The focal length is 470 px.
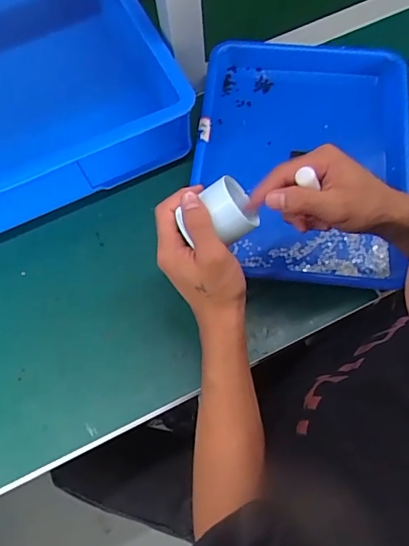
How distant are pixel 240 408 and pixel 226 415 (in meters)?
0.013

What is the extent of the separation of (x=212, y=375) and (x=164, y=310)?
14.3 cm

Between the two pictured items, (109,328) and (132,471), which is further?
(132,471)

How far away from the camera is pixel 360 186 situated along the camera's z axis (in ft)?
1.240

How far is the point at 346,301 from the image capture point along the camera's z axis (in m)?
0.506

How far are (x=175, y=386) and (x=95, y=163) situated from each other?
0.265 meters

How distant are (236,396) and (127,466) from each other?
34.8 cm

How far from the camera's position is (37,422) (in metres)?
0.478

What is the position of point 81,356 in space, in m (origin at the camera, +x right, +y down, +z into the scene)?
(-0.133, 0.090, 0.506)

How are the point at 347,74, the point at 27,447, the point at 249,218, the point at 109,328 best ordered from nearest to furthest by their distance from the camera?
1. the point at 249,218
2. the point at 27,447
3. the point at 109,328
4. the point at 347,74

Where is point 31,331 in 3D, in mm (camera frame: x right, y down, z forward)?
(-191, 65, 518)

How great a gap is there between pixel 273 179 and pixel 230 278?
8.9 centimetres

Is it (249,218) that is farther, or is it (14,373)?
(14,373)

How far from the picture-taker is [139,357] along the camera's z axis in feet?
1.639

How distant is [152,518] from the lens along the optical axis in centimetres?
63.1

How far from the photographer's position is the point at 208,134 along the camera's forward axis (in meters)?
0.556

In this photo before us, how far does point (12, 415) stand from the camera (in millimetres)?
482

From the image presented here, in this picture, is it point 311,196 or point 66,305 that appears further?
point 66,305

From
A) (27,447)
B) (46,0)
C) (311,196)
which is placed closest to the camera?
(311,196)

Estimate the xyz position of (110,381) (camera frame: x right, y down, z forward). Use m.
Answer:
(-0.099, 0.114, 0.493)

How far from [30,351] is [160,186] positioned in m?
0.242

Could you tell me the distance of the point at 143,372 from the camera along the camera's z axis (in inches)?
19.31

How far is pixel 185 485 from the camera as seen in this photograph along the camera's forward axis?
616 millimetres
